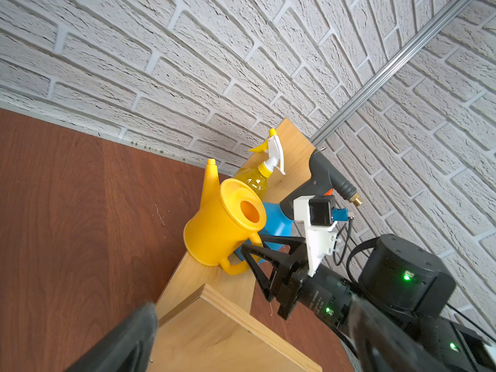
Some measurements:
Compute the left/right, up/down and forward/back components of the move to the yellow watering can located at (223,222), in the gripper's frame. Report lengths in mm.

left 47 mm, down 91 mm and forward 197 mm

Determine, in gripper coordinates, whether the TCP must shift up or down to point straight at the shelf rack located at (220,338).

down

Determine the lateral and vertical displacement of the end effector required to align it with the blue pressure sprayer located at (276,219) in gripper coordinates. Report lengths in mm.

right 39 mm and down 130 mm

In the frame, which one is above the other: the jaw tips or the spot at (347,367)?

the jaw tips

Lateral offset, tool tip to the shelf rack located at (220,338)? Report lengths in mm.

left 31 mm

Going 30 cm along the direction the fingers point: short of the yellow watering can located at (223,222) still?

no

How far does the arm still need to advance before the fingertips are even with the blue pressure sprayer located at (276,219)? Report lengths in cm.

roughly 26.2 cm

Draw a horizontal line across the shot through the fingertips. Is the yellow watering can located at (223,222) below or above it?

above

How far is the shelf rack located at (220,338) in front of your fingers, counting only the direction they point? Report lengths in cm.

roughly 4.9 cm

